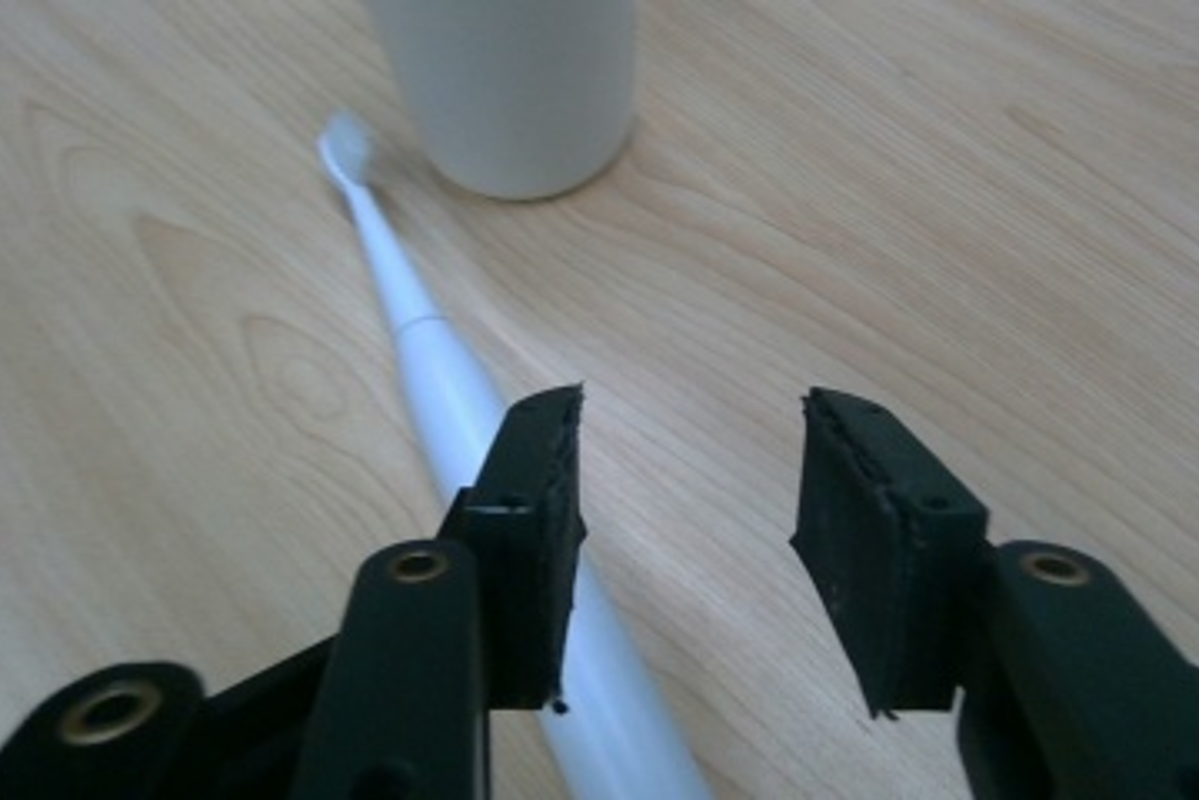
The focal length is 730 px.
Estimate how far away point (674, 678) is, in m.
0.168
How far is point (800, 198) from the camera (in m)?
0.228
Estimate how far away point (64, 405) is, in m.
0.198
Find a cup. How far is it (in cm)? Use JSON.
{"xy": [511, 68], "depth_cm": 18.2}
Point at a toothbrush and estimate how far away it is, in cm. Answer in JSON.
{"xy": [624, 758], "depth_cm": 14.7}
